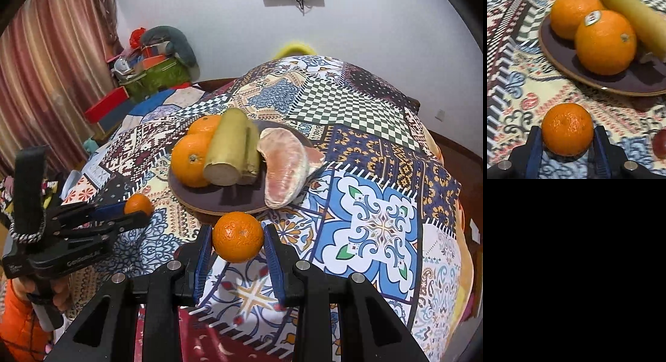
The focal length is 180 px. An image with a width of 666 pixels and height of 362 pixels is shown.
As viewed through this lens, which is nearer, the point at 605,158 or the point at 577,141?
the point at 605,158

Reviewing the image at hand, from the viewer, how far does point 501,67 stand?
0.163m

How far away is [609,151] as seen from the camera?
0.094m

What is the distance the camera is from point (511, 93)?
0.502 ft

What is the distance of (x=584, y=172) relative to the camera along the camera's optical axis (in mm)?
124

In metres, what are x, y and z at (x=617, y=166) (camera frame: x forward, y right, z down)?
(0.082, 0.021, 0.038)

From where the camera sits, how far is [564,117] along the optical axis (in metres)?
0.115

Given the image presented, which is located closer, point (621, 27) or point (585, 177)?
point (585, 177)

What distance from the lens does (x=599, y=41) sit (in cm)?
14.6

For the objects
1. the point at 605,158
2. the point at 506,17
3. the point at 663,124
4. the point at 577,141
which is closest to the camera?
the point at 605,158

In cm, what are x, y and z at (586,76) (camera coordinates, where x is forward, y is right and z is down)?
(17.0, 1.0, -1.2)

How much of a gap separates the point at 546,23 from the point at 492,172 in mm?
187

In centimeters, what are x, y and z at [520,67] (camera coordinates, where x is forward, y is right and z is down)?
(16.8, -5.4, -2.1)

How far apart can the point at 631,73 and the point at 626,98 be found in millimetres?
33

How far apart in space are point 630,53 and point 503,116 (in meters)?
0.125

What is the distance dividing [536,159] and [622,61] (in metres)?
0.109

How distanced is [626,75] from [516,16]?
0.161 metres

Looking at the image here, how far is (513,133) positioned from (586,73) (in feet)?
0.291

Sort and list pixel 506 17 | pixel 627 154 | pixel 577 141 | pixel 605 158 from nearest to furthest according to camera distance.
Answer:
1. pixel 605 158
2. pixel 577 141
3. pixel 627 154
4. pixel 506 17

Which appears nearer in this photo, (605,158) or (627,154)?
(605,158)

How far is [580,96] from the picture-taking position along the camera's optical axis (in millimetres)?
164

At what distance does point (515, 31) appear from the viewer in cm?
19.9

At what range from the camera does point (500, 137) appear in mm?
128
